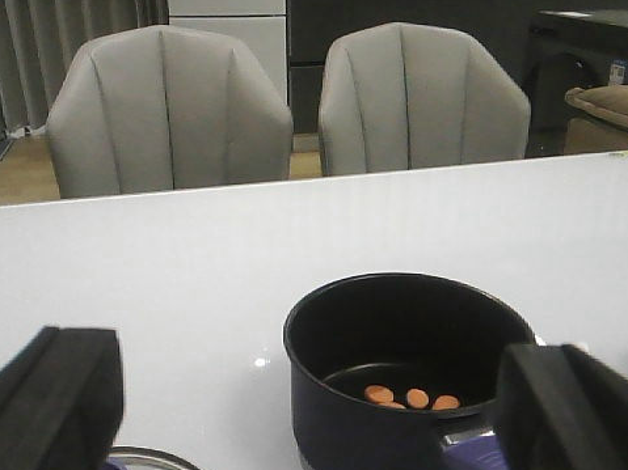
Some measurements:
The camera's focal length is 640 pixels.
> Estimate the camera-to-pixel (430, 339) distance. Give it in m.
Approximately 0.515 m.
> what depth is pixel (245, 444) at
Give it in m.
Approximately 0.465 m.
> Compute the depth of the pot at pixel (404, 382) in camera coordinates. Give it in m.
Approximately 0.519 m.
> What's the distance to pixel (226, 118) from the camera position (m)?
Approximately 1.362 m.
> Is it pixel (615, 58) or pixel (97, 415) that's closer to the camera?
Pixel (97, 415).
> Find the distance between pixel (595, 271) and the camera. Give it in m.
Approximately 0.707 m.
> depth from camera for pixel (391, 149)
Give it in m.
Approximately 1.455 m.
